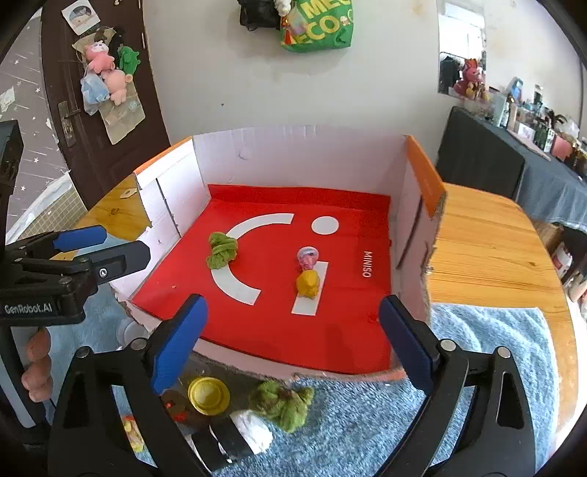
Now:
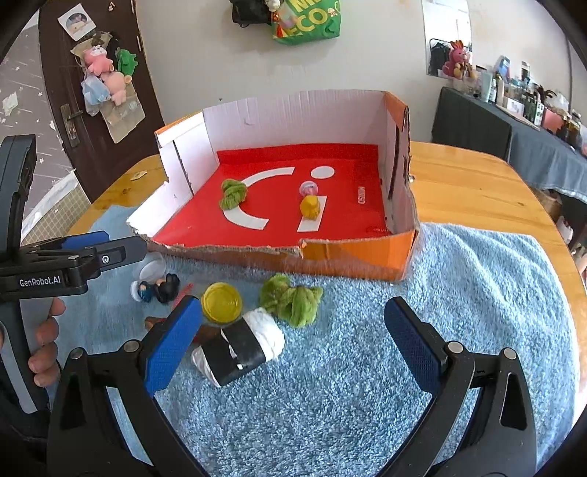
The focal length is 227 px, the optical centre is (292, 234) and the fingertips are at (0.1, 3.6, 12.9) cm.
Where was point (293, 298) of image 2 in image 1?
[282, 412]
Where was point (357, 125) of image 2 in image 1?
[370, 171]
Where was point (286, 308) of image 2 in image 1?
[274, 419]
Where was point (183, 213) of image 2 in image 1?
[167, 263]
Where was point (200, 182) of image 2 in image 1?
[188, 221]
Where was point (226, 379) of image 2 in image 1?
[216, 469]
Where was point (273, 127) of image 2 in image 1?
[272, 165]
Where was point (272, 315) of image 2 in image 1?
[261, 418]
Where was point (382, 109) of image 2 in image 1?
[401, 157]
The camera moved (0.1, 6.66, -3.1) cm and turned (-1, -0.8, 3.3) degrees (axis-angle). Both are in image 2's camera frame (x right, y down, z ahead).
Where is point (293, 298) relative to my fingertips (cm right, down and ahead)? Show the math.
Same point in image 1: (282, 412)
Lens distortion: too large to triangulate
Estimated depth ≈ 14.0 cm
Right of the camera ≈ 0.1 cm
Down from the camera ≈ 4.1 cm
Offset = (right, down, depth) - fingertips = (0.1, 4.1, 14.0) - (0.1, 3.6, 12.9) = (0.0, 0.5, 1.1) cm
Would the fingertips close on that exact spot? maybe
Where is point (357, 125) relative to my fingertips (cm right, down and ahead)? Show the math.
Same point in image 1: (370, 171)
Lens distortion: too large to triangulate
Estimated depth ≈ 27.4 cm
Right of the camera ≈ 9.0 cm
Down from the camera ≈ -14.7 cm
Offset = (right, down, depth) - fingertips = (9.0, -14.7, 27.4) - (0.1, 3.6, 12.9) = (8.9, -18.3, 14.5) cm
Would the fingertips close on that exact spot? no
